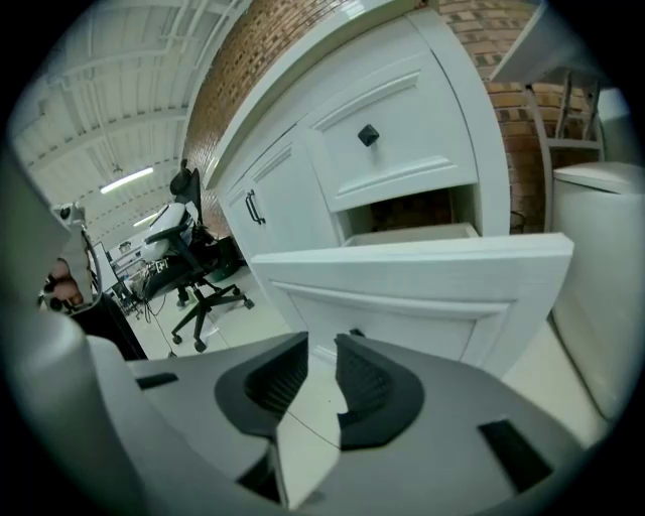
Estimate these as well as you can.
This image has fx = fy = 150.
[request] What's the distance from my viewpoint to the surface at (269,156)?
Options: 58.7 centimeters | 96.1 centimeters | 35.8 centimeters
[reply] 35.8 centimeters
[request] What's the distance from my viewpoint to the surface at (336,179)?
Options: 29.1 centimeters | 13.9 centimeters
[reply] 29.1 centimeters
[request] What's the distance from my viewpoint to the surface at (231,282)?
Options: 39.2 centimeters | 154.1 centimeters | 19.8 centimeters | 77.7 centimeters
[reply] 154.1 centimeters
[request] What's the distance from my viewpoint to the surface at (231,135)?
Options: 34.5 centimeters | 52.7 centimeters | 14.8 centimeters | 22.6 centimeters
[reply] 34.5 centimeters
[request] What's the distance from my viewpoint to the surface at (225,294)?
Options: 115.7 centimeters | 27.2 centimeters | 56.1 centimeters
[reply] 115.7 centimeters
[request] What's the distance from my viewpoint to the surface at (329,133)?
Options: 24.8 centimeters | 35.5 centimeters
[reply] 24.8 centimeters
